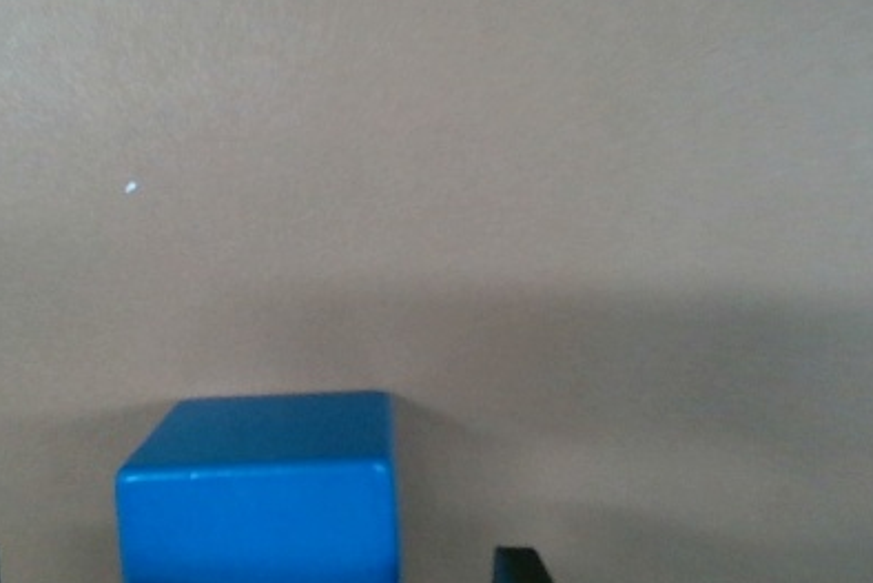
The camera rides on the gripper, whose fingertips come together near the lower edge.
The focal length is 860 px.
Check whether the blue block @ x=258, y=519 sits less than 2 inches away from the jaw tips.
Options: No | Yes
Yes
